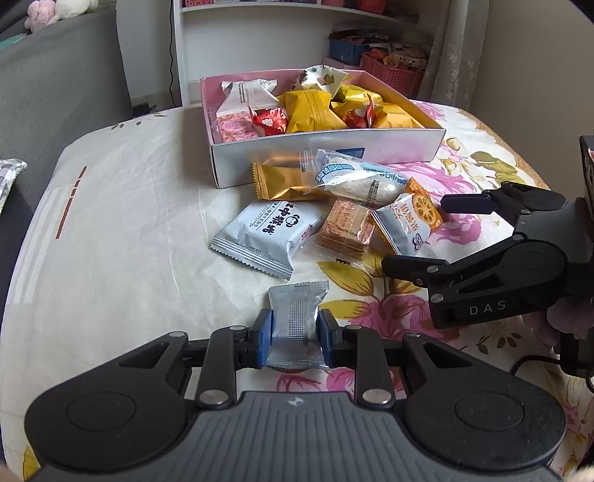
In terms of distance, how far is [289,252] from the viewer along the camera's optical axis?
0.186 m

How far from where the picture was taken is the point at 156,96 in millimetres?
889

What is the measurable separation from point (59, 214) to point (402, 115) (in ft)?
1.234

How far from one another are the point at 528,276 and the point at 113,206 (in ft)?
1.025

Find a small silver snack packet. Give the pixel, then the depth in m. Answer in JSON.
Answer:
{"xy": [297, 315], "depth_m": 0.144}

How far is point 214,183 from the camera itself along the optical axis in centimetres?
23.7

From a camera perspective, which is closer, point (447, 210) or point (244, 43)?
point (447, 210)

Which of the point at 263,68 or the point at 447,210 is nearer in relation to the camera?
the point at 447,210

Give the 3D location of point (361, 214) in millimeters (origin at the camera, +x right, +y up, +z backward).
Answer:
(49, 28, -200)

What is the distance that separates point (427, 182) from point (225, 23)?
1068mm

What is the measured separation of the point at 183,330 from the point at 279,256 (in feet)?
0.260

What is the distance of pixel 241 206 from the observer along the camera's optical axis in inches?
8.78

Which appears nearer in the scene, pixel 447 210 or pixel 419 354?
pixel 419 354

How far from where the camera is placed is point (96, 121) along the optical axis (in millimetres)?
530

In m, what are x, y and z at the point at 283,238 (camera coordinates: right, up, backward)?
(-0.007, 0.009, -0.186)

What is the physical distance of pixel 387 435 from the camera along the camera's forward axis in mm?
46

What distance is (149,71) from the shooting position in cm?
80.1

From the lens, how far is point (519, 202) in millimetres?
163

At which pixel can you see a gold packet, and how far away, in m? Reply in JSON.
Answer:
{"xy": [278, 182], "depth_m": 0.216}
